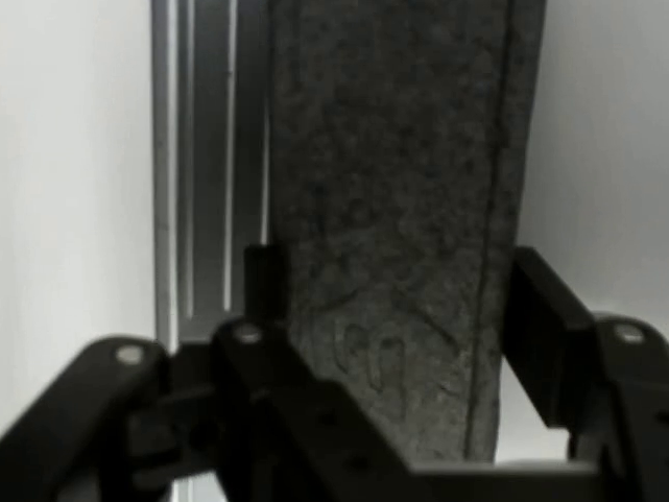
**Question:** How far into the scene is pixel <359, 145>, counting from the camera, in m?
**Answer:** Roughly 0.139 m.

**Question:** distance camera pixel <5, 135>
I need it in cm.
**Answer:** Approximately 38.6 cm.

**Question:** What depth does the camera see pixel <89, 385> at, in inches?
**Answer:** That's 4.2 in.

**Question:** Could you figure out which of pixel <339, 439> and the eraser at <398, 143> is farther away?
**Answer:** The eraser at <398, 143>.

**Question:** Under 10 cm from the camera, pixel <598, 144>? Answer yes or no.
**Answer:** no

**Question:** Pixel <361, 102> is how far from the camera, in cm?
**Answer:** 13.6 cm from the camera.

